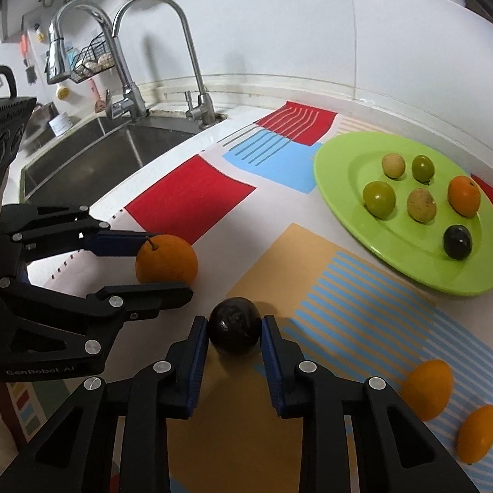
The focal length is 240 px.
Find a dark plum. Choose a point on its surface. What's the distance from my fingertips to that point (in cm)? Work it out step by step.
Where the fingertips would meet: at (235, 324), depth ≈ 12.9 cm
Dark plum: at (235, 330), depth ≈ 10.2 cm
Forward = object depth − fingertip depth = 10.2 − 12.9 = -2.7 cm
Right of the fingertips ≈ 0.0 cm
Down from the fingertips ≈ -0.5 cm
Total distance = √(forward² + right² + down²) = √((-2.7)² + 0.0² + (-0.5)²) = 2.7 cm
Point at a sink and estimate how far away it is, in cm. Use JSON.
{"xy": [108, 149], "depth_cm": 42.1}
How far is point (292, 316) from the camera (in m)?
0.13
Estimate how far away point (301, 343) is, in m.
0.12
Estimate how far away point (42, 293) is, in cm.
7.8
